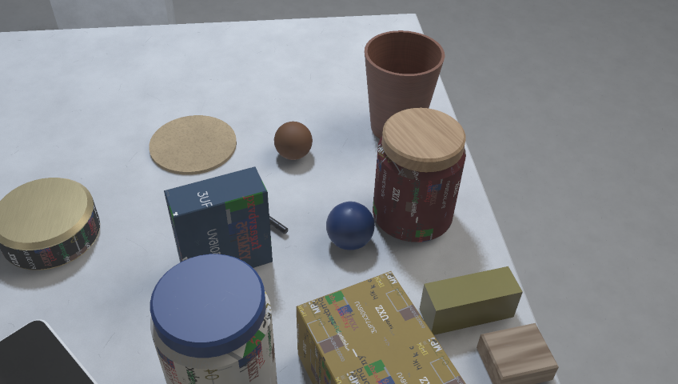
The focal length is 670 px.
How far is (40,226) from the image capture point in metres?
0.566

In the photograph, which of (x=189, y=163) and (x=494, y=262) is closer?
(x=494, y=262)

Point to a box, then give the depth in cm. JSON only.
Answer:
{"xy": [222, 218], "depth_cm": 52.6}

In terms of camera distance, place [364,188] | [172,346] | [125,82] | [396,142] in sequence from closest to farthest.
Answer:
[172,346]
[396,142]
[364,188]
[125,82]

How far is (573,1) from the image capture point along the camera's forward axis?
2.570m

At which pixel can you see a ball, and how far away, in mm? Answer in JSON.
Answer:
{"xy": [293, 140], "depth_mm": 655}

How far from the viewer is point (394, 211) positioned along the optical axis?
58.3cm

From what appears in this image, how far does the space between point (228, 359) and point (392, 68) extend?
0.407 m

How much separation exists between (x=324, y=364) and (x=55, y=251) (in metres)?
0.260

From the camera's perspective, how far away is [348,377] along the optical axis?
44.1 centimetres

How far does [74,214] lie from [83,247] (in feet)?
0.098

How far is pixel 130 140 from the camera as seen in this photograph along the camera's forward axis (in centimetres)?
69.8

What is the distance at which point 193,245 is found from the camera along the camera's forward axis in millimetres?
534

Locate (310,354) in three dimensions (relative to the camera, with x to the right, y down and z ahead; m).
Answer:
(-0.020, 0.116, 0.482)

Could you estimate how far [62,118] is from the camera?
72.1 centimetres

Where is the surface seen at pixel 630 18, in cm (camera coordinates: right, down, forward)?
(107.6, -63.9, 248.8)

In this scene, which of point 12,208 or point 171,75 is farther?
point 171,75

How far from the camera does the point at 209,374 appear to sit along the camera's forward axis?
1.281ft

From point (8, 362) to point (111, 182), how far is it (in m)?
0.204

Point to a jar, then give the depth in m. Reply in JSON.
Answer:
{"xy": [213, 323], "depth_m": 0.384}
